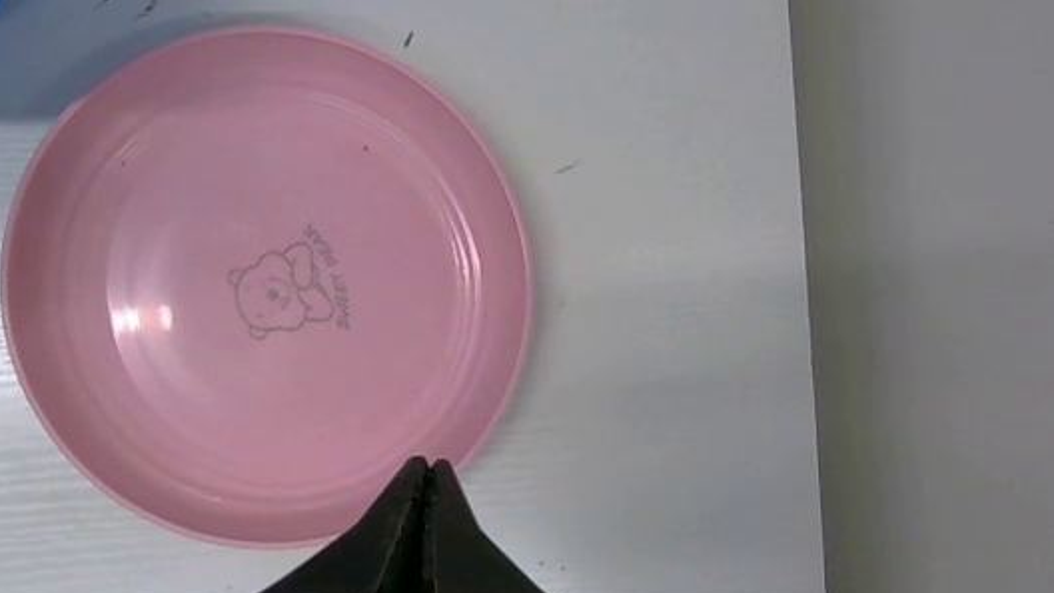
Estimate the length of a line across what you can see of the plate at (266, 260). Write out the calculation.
Actual size ≈ 20.6 cm
Edge pixels: (37, 410), (488, 154)
Apparent size = √((488 − 37)² + (410 − 154)²) = 519 px
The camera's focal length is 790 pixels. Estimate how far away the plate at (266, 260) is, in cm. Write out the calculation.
Distance from the camera = focal length × actual size / apparent size = 790 × 20.6 / 519 = 31.4 cm
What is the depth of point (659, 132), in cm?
34.8
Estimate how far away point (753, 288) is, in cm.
36.0
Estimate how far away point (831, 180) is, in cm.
36.4
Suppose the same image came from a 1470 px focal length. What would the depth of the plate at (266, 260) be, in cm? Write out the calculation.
Distance from the camera = focal length × actual size / apparent size = 1470 × 20.6 / 519 = 58.3 cm
